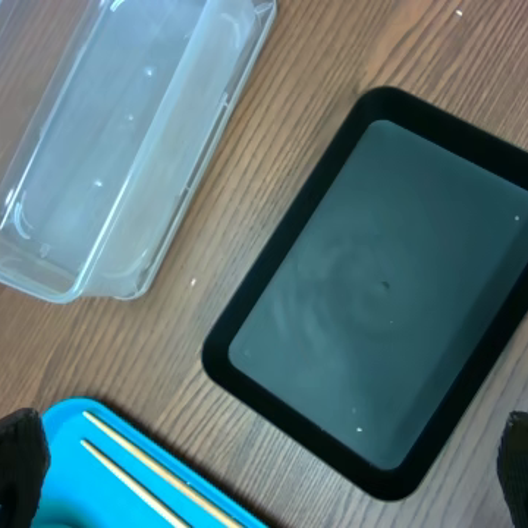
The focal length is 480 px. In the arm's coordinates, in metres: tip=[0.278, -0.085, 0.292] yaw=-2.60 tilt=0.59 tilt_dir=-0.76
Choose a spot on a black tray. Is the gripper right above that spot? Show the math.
Black tray: at (402, 247)
Spot straight below the gripper: (338, 354)
Gap right in the picture ≈ 0.053 m
Gap up in the picture ≈ 0.087 m
Picture right, in the arm's axes = (cos(yaw), sin(yaw)) = (cos(-2.60), sin(-2.60)) = (-0.857, -0.516)
Picture up, in the arm's axes = (-sin(yaw), cos(yaw)) = (0.516, -0.857)
Move = gap right × picture right + gap up × picture up = 0.053 × (-0.857, -0.516) + 0.087 × (0.516, -0.857) = (-0.001, -0.102) m
Goal = tip + move = (0.278, -0.085) + (-0.001, -0.102) = (0.277, -0.187) m
Distance to move = √((-0.001)² + (-0.102)²) = 0.102 m
Lined up (within 0.02 m)? 0.102 ≥ 0.02, so no
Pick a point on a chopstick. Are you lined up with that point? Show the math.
Chopstick: at (145, 496)
Spot straight below the gripper: (338, 354)
Gap right in the picture ≈ -0.162 m
Gap up in the picture ≈ -0.120 m
Picture right, in the arm's axes = (cos(yaw), sin(yaw)) = (cos(-2.60), sin(-2.60)) = (-0.857, -0.516)
Picture up, in the arm's axes = (-sin(yaw), cos(yaw)) = (0.516, -0.857)
Move = gap right × picture right + gap up × picture up = -0.162 × (-0.857, -0.516) + (-0.120) × (0.516, -0.857) = (0.077, 0.186) m
Goal = tip + move = (0.278, -0.085) + (0.077, 0.186) = (0.355, 0.101) m
Distance to move = √(0.077² + 0.186²) = 0.201 m
Lined up (within 0.02 m)? 0.201 ≥ 0.02, so no
